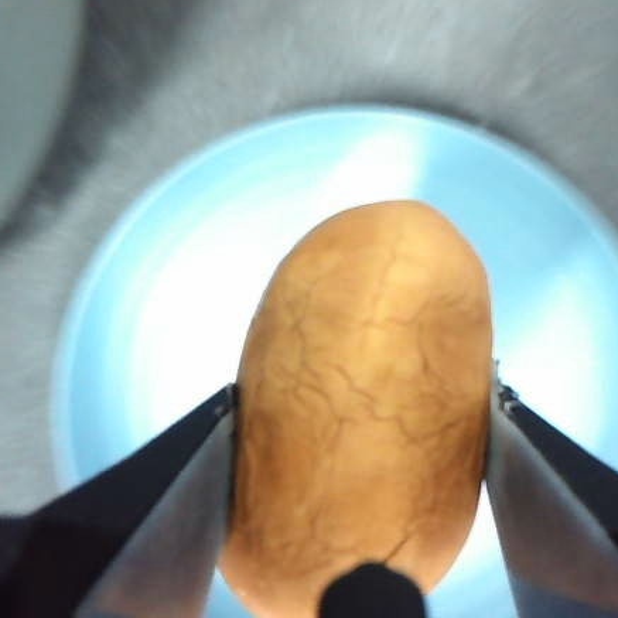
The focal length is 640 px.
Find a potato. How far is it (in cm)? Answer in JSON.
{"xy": [365, 374], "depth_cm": 10.4}
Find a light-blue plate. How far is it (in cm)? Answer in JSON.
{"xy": [170, 292], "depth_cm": 22.7}
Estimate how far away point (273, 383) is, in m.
0.110
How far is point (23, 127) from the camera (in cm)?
19.2
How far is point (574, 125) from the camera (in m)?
0.234
